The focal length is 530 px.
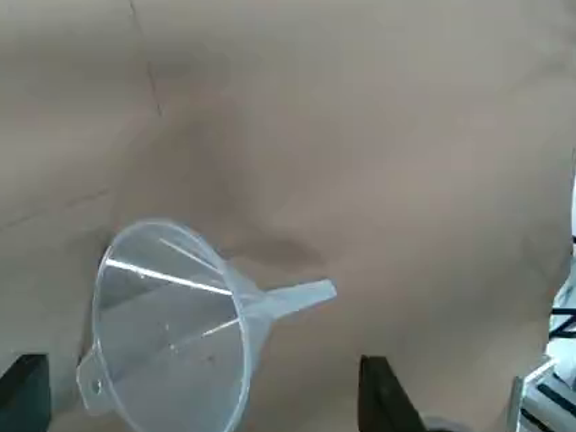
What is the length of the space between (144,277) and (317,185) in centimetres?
9.6

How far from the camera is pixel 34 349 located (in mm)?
215

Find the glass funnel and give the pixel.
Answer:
(180,336)

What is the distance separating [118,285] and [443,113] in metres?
0.194

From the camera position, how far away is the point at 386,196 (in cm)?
29.7

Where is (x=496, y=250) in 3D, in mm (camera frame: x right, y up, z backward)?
(143, -24, -381)

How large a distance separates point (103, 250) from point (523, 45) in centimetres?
25.8

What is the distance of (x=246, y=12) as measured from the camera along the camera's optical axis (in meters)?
0.208

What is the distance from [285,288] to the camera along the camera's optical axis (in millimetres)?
282

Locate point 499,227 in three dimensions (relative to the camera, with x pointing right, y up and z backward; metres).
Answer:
(0.142, -0.008, -0.372)

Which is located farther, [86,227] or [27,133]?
[86,227]

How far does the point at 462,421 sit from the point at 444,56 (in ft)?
1.048

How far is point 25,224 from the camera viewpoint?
19.2 cm

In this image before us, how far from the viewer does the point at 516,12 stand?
297mm

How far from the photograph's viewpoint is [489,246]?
37.4cm

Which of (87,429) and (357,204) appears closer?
(87,429)

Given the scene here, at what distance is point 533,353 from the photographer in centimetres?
48.3

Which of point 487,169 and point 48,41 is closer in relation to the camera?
point 48,41
